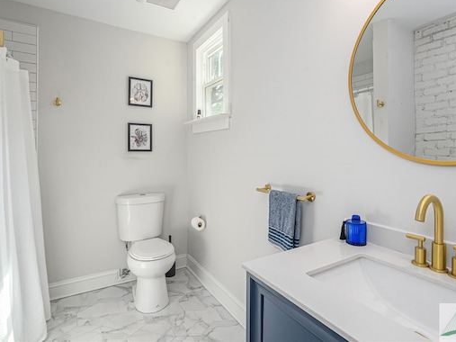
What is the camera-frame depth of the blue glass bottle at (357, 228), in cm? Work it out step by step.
Edge pixels: (355, 214), (355, 246)
True size across the view ≈ 12.6 cm
Size in the image = 246 − 214 = 32 px
Focal length ≈ 270 px
Depth = focal length × true size / size in the image = 270 × 12.6 / 32 = 106.3 cm
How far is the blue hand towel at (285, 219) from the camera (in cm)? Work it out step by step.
Edge pixels: (284, 191), (284, 250)
True size across the view ≈ 31.1 cm
Size in the image = 250 − 191 = 59 px
Depth = focal length × true size / size in the image = 270 × 31.1 / 59 = 142.3 cm
